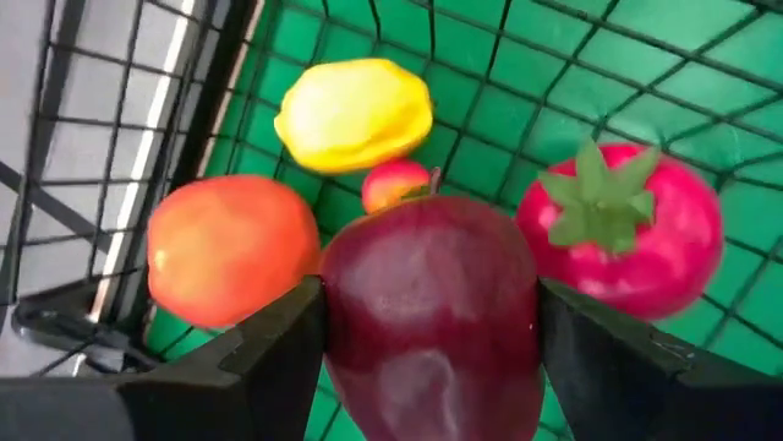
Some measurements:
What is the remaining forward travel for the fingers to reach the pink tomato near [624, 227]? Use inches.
about 0.9 inches

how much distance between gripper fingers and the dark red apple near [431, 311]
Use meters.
about 0.022 meters

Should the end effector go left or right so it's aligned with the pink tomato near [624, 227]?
right

